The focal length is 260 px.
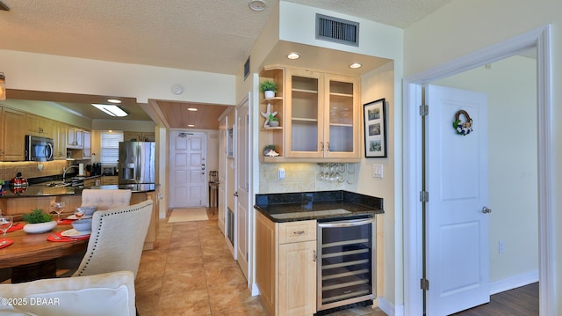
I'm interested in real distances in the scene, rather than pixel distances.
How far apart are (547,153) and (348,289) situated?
1.70 metres

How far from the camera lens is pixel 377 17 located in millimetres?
2049

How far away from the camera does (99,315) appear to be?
97cm

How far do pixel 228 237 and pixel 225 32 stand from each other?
289 cm

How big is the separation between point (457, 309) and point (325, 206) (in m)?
1.44

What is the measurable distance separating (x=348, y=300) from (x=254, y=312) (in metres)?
0.83

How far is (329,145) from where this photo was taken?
250 centimetres

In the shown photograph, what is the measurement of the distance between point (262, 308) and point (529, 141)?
3.28m

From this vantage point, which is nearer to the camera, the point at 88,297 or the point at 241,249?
the point at 88,297

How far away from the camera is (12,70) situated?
8.91ft

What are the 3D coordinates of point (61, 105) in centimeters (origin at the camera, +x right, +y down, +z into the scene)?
(-438, -105, 514)

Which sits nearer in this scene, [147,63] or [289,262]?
[289,262]

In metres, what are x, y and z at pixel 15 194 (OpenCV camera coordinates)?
(-3.34, 0.45, 3.24)

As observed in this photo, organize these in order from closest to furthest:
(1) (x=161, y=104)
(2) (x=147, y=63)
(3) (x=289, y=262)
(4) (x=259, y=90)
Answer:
(3) (x=289, y=262) < (4) (x=259, y=90) < (2) (x=147, y=63) < (1) (x=161, y=104)

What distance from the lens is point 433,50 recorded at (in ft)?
6.52

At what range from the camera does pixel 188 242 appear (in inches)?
164

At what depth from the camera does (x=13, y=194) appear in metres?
3.16

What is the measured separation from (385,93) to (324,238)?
4.56 feet

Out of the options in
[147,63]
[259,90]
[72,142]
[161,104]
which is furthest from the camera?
[72,142]

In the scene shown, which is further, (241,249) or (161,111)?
(161,111)

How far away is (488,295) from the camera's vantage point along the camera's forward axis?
242 centimetres

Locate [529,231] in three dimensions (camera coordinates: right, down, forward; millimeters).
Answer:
(2689, 787, 2779)

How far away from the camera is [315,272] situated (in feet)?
6.93
